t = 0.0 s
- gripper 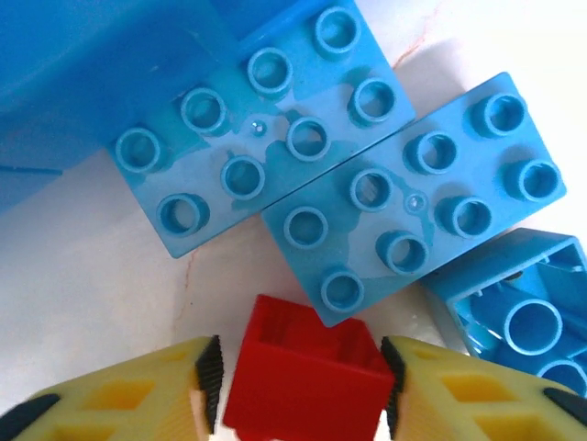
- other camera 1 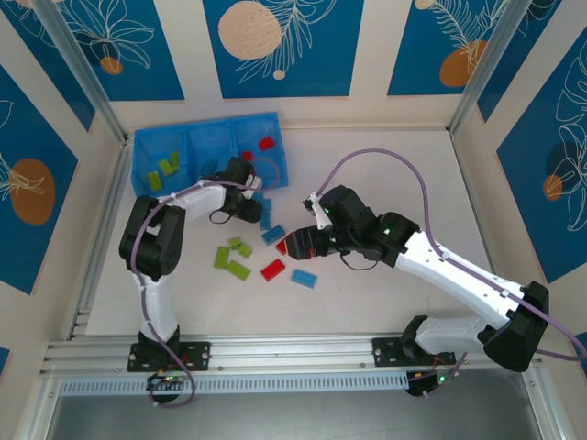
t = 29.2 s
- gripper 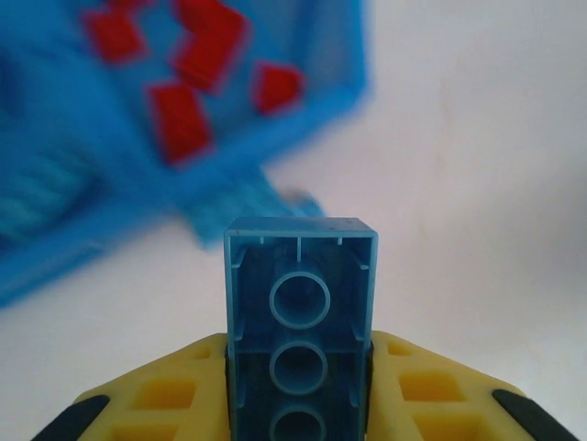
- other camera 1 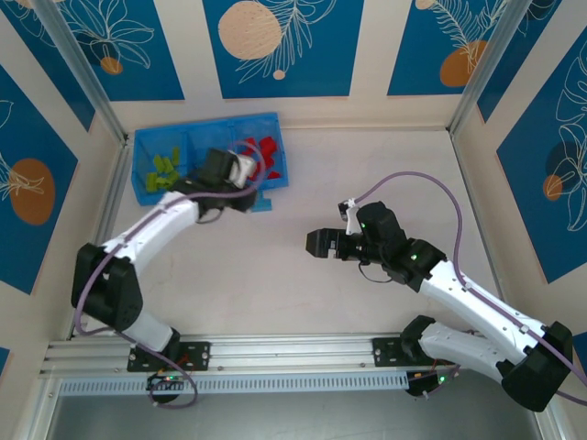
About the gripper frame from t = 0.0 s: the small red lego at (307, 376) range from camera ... 71 mm.
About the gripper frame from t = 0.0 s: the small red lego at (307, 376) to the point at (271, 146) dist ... 48 mm.
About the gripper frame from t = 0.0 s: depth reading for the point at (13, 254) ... 99 mm.
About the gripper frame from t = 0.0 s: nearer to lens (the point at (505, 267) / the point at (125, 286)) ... The point at (505, 267).
